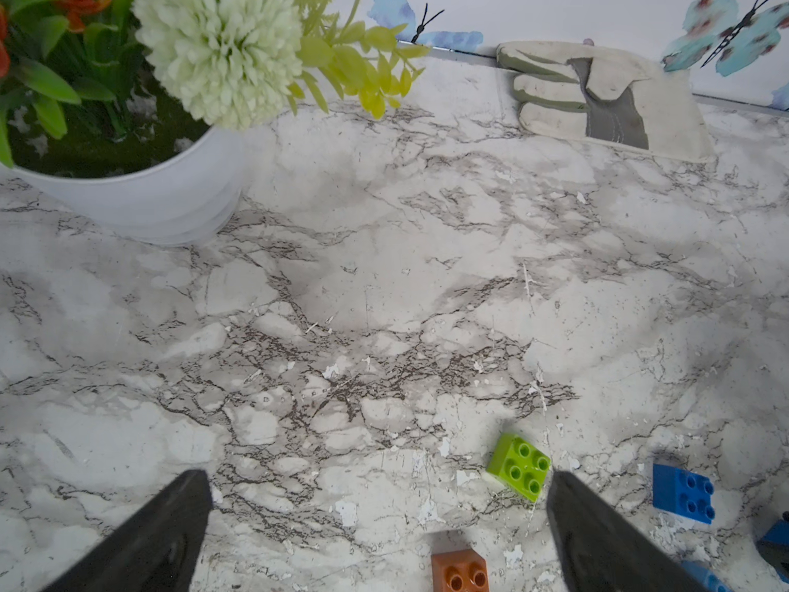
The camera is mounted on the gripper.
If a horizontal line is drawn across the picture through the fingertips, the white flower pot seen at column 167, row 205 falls above it.
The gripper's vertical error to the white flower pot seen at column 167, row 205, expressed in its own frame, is 1.6 inches up.
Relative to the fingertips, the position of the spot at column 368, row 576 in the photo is lower.
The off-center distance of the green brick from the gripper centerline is 4.0 inches to the right.
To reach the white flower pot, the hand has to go left.
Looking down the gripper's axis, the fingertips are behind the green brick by 4.1 inches.
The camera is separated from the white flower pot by 7.3 inches.
